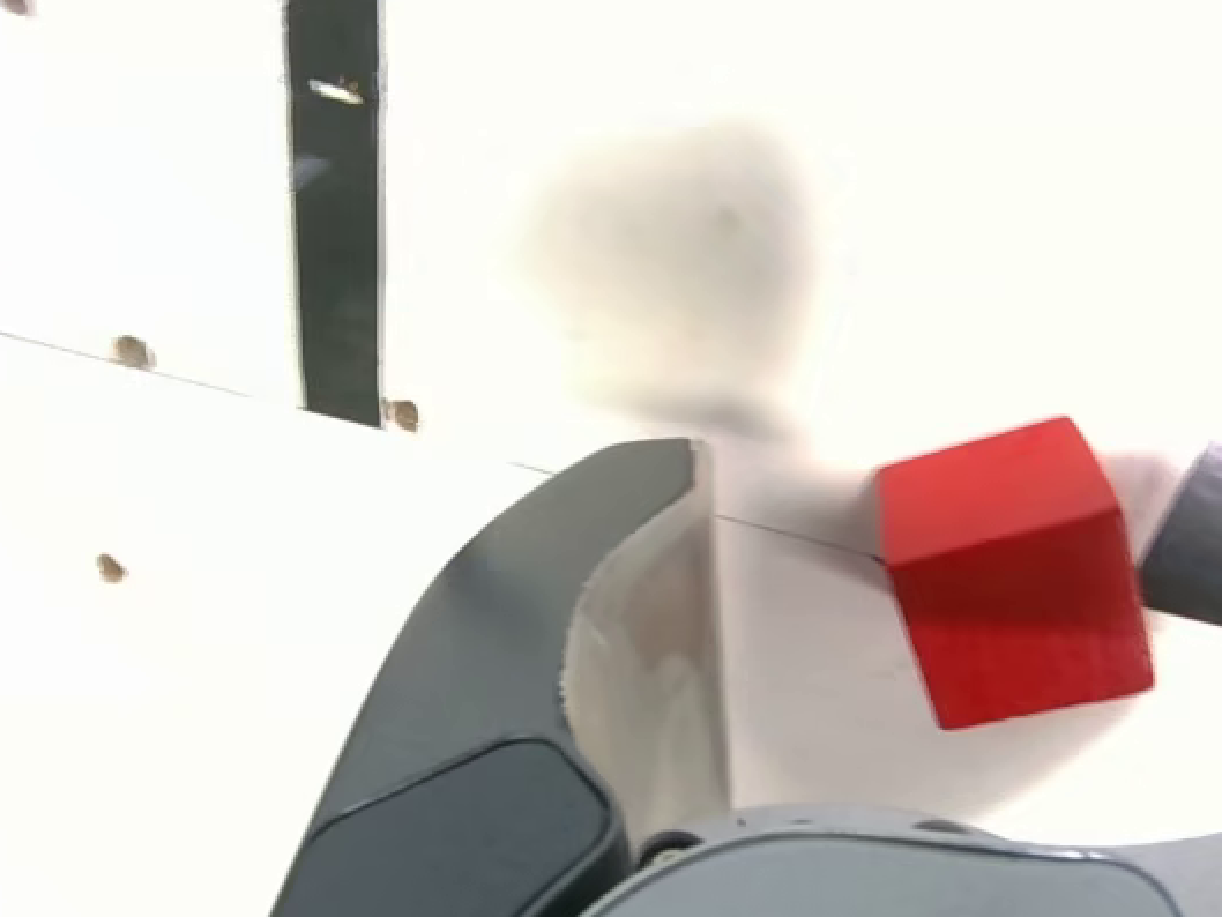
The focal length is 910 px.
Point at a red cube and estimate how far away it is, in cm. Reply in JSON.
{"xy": [1015, 569], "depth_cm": 15.4}
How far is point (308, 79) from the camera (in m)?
0.17
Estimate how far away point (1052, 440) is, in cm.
17.3
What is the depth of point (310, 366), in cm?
19.8
